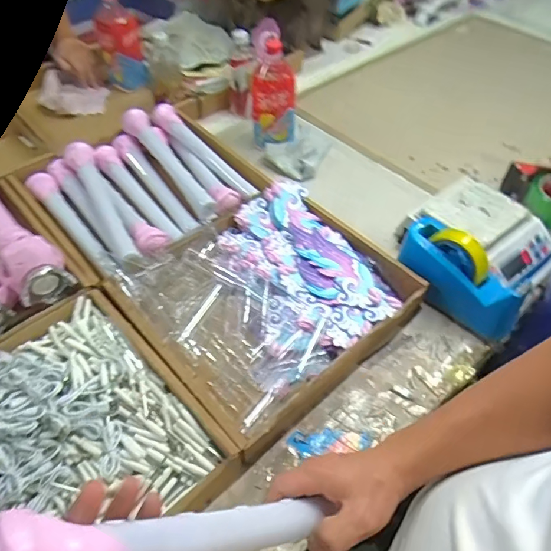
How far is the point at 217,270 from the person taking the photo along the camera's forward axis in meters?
0.678

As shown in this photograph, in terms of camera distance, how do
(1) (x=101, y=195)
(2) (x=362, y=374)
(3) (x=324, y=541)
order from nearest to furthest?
(3) (x=324, y=541), (2) (x=362, y=374), (1) (x=101, y=195)

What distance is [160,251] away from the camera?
0.712m

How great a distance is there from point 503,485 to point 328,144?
2.694 feet

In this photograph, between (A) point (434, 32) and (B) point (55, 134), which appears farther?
(A) point (434, 32)

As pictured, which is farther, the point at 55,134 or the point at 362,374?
the point at 55,134

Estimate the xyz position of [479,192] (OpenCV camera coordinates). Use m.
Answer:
(0.360, -0.146, 0.776)

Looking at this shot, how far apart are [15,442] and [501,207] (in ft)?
2.659

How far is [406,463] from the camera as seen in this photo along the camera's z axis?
0.367m

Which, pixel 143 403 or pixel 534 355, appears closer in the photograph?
pixel 534 355

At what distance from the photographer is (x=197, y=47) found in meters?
1.055

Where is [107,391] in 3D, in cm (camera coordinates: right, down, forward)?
(-22.5, 15.5, 58.7)

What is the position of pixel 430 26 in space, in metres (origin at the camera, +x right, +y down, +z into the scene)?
(0.508, -0.814, 1.437)

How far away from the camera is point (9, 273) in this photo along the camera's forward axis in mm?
642

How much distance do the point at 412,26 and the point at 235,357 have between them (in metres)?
1.306

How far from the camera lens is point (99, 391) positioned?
0.585 m

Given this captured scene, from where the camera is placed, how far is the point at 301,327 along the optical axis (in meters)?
0.646

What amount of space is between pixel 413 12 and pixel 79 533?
1.631m

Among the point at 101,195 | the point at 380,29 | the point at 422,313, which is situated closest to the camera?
the point at 422,313

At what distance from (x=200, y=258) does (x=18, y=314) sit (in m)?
0.285

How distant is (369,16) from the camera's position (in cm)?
129.7

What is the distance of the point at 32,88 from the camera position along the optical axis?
41.56 inches

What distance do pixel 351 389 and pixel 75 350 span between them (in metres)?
0.396
